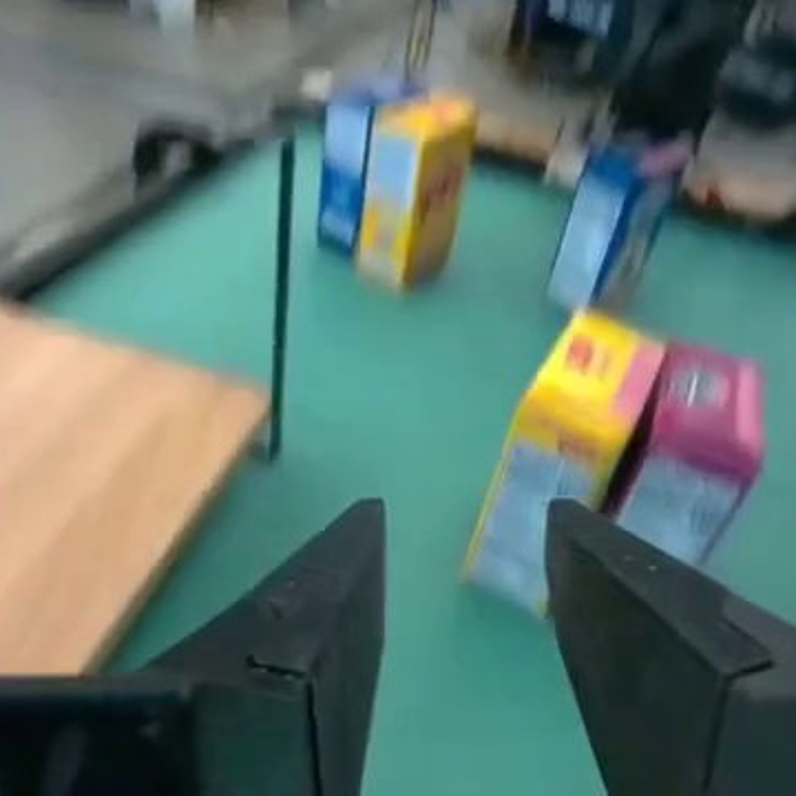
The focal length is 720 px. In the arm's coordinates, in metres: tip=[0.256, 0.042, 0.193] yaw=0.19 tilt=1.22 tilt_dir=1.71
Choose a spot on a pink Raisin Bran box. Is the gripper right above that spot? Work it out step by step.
Pink Raisin Bran box: pixel (693, 461)
Going straight down, the gripper lands: below the picture
Error right in the picture: about 0.113 m
Error up in the picture: about 0.121 m
Picture right, in the arm's axes = (cos(yaw), sin(yaw)) = (cos(0.19), sin(0.19)) = (0.982, 0.189)
Picture up, in the arm's axes = (-sin(yaw), cos(yaw)) = (-0.189, 0.982)
Move = error right * picture right + error up * picture up = 0.113 * (0.982, 0.189) + 0.121 * (-0.189, 0.982) = (0.088, 0.140) m
Target = tip + move = (0.256, 0.042) + (0.088, 0.140) = (0.344, 0.182) m
Length of the move = sqrt(0.088^2 + 0.140^2) = 0.165 m
Lined up (within 0.02 m)? 0.165 >= 0.02, so no
